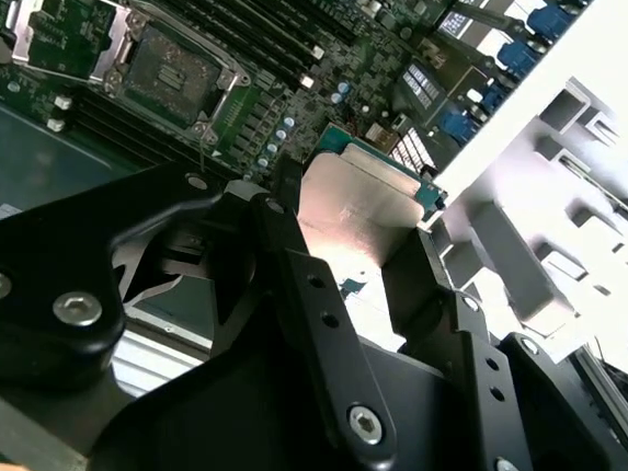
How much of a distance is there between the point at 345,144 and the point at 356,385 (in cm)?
8.4

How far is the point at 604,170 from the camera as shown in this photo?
38.4 centimetres

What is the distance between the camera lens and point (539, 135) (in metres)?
0.369

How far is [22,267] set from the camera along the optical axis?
0.065 m

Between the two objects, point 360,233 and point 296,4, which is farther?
point 296,4

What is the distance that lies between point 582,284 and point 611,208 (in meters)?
0.094

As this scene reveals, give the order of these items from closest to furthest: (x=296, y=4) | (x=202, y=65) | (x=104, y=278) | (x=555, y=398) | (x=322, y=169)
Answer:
(x=104, y=278), (x=555, y=398), (x=322, y=169), (x=296, y=4), (x=202, y=65)

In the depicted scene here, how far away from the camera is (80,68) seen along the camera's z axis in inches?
12.89

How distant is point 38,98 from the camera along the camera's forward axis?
1.114 ft

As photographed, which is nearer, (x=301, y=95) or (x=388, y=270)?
(x=388, y=270)

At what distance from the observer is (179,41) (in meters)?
0.315

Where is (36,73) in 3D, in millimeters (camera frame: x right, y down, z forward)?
(-210, -123, 330)

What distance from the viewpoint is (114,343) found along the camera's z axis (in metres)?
0.064

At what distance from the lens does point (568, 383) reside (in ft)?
0.327

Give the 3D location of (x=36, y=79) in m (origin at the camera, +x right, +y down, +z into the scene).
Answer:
(-0.212, -0.119, 0.332)

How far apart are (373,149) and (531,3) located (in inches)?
10.23

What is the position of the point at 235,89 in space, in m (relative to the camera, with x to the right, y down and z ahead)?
(-0.060, -0.112, 0.334)

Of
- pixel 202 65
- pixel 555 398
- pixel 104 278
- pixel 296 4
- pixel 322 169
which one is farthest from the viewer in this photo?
pixel 202 65

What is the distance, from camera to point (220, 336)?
0.099 meters

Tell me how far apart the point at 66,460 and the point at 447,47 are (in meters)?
0.276

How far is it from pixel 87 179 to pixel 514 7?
34.0 cm

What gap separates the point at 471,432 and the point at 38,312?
0.070 meters

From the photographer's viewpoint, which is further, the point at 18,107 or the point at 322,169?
the point at 18,107
